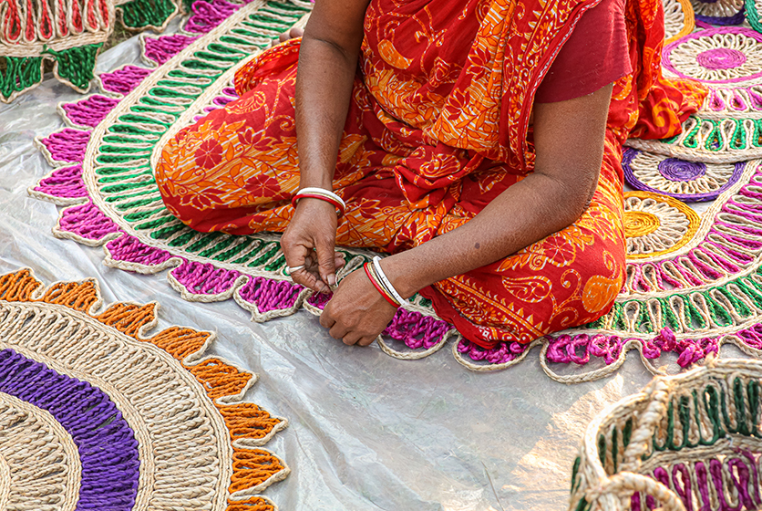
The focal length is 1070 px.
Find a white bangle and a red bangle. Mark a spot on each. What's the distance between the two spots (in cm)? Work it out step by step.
White bangle: pixel (323, 193), depth ≈ 140.3 cm
Red bangle: pixel (319, 197), depth ≈ 140.5 cm
Difference in the image plane ≈ 0.7 cm
Depth difference = 140.5 - 140.3 = 0.2 cm
Total distance = √(difference in the image plane² + depth difference²) = √(0.7² + 0.2²) = 0.7 cm
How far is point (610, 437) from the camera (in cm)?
99.9
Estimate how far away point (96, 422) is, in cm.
130.2
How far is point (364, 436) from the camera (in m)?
1.29
